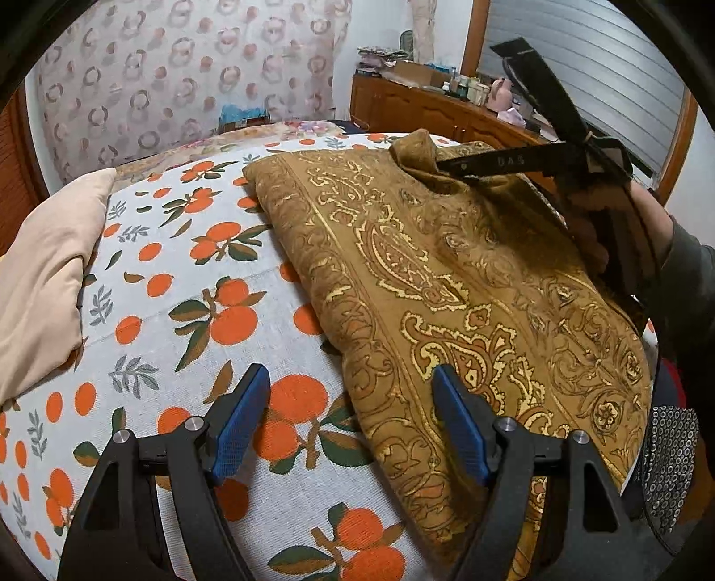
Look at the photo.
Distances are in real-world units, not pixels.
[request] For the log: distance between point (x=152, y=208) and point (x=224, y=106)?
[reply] 181.6 centimetres
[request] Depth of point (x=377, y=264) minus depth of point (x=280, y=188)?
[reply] -3.4 centimetres
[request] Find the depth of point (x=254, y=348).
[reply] 12.6 centimetres
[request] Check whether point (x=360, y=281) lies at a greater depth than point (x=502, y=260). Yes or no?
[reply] No
